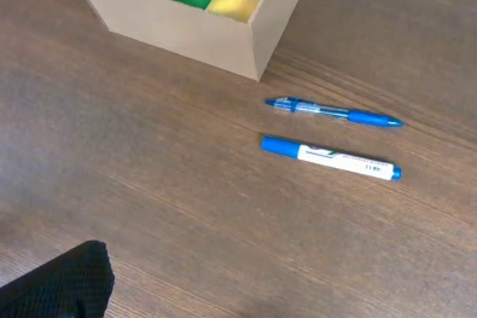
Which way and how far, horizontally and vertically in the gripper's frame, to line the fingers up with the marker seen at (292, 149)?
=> 0.7 cm to the left, 11.8 cm down
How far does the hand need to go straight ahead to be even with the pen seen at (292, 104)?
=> 30.8 cm
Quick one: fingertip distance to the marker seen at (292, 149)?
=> 29.2 cm
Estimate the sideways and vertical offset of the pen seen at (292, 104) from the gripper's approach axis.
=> 0.8 cm to the left, 8.7 cm down
